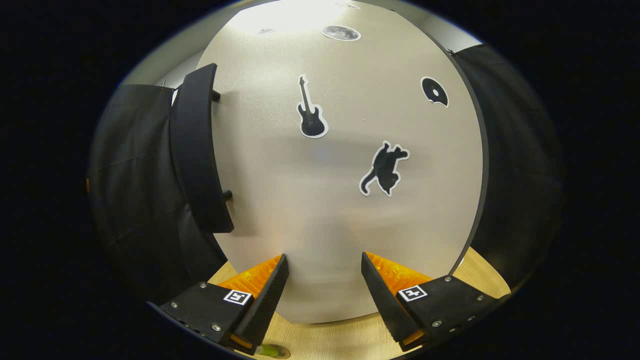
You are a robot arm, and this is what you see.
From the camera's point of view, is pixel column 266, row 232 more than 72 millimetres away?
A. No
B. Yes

B

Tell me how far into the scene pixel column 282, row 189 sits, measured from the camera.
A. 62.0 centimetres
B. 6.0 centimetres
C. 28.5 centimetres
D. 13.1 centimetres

D

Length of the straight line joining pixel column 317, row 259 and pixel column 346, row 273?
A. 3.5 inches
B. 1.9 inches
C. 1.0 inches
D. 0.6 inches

B

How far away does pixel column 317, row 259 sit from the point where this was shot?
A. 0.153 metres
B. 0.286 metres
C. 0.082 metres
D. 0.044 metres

A

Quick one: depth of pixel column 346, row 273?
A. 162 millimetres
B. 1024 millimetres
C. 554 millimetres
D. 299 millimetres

A

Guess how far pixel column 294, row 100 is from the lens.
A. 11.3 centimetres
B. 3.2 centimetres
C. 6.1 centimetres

A

